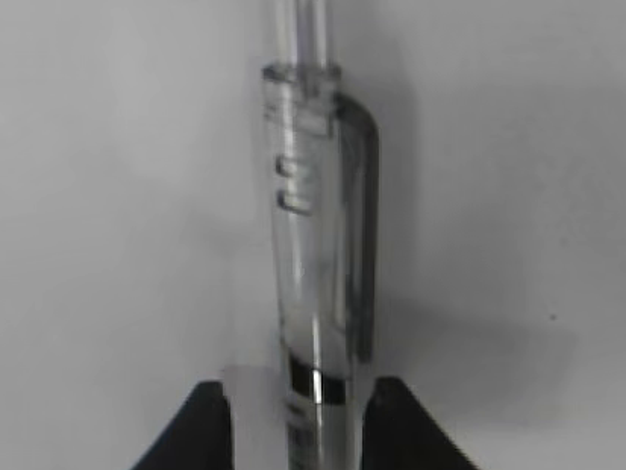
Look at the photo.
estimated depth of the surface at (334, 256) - 4 inches
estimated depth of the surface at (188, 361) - 5 inches
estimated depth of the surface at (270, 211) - 5 inches
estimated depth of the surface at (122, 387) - 5 inches
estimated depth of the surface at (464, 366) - 5 inches
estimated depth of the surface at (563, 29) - 4 inches
